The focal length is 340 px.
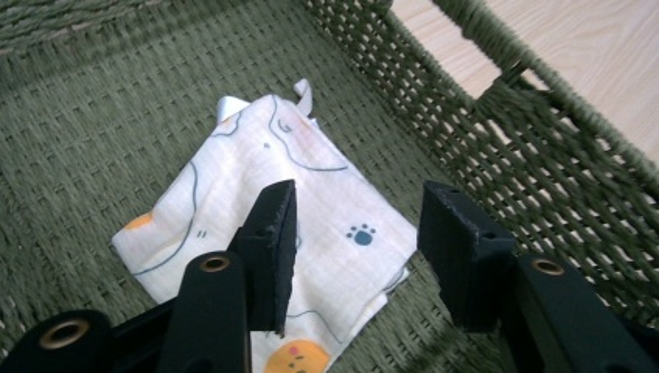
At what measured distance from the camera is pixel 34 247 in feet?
0.662

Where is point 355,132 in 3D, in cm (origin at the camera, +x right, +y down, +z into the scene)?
(1.9, -4.1, 25.9)

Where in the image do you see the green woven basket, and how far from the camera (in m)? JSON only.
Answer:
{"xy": [94, 117], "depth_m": 0.236}

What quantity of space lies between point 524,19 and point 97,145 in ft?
1.322

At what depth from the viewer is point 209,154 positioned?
21.0cm

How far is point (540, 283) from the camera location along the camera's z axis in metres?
0.063

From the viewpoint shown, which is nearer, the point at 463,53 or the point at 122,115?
the point at 122,115

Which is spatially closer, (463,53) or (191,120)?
(191,120)

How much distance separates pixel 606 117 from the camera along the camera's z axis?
12.26 inches

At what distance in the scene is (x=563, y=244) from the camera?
200 mm

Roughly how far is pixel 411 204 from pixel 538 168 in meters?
0.085

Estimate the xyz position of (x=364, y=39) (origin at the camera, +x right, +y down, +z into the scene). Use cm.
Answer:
(2.6, -10.9, 24.9)

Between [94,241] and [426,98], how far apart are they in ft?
0.764

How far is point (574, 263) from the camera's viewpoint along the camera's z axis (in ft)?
0.659

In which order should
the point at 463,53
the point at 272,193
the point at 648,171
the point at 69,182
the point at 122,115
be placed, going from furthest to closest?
1. the point at 463,53
2. the point at 122,115
3. the point at 69,182
4. the point at 648,171
5. the point at 272,193

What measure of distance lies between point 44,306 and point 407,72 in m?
0.264

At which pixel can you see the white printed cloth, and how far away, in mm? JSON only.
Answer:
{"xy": [216, 212], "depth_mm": 205}

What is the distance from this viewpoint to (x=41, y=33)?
0.803 ft

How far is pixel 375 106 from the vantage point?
269 millimetres
